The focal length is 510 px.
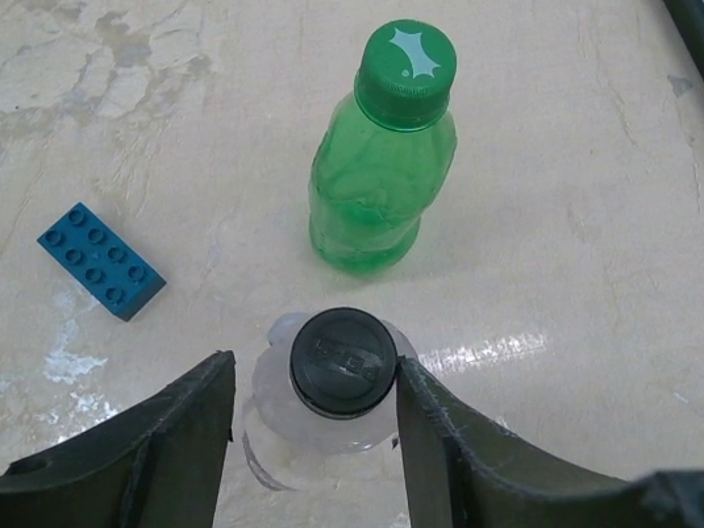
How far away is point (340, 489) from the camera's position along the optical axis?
26.6cm

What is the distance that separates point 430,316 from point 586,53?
8.72 inches

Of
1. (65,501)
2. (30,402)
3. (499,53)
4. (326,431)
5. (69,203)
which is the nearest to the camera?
(65,501)

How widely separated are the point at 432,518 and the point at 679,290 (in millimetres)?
288

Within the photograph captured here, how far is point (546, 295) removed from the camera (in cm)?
30.7

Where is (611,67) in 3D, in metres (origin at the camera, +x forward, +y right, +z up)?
(0.360, 0.179, 0.135)

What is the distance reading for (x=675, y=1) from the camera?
365 mm

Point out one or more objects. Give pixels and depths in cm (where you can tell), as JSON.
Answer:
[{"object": "blue brick", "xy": [103, 260], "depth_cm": 27.6}, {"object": "clear bottle", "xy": [308, 444]}, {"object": "green bottle", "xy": [374, 187], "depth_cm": 19.7}, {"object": "black cap", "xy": [344, 361], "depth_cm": 13.6}]

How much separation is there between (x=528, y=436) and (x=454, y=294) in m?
0.09

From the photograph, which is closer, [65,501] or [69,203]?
[65,501]

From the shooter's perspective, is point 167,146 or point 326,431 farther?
point 167,146

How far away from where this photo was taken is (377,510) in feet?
0.87

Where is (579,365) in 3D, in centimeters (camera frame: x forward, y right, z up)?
(29.5, 13.1, -5.9)

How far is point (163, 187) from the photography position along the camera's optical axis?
31.1 centimetres

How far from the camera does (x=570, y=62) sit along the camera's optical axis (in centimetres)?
35.9

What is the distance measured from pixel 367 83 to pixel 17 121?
26.7cm

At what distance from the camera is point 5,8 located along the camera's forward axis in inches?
13.52

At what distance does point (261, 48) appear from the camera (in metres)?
0.35
